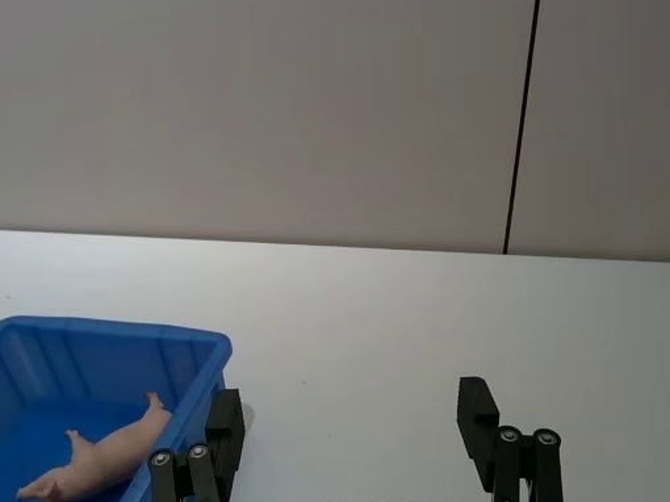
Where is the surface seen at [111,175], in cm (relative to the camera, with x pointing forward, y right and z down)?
(60.3, -26.1, -8.8)

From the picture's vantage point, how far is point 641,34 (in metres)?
0.432

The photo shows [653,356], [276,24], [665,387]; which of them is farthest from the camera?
[276,24]

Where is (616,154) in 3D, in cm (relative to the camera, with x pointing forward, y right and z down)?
(48.2, 26.3, -9.0)

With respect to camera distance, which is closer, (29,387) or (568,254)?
(29,387)

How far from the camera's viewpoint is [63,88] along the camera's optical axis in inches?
21.99

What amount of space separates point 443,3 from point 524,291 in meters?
0.270

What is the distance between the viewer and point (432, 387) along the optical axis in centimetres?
39.2

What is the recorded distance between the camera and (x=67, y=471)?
0.300 meters

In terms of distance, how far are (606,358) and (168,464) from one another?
1.235ft

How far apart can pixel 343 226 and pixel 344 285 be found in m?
0.090

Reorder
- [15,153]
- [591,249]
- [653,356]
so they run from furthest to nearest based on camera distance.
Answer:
[15,153] > [591,249] > [653,356]

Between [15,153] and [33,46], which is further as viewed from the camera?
[15,153]

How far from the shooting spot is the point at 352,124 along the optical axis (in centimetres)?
52.0

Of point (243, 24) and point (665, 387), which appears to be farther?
point (243, 24)

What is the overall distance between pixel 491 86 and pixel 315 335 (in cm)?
27.7

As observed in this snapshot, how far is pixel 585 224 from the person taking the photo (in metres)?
0.522

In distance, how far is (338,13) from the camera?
0.474m

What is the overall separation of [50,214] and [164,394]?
0.394 meters

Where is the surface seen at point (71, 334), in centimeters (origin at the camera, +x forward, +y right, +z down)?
(35.9, -18.4, 5.8)

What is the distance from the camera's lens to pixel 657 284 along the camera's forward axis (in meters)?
0.485

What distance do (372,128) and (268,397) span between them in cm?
28.0

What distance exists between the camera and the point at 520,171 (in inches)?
20.00
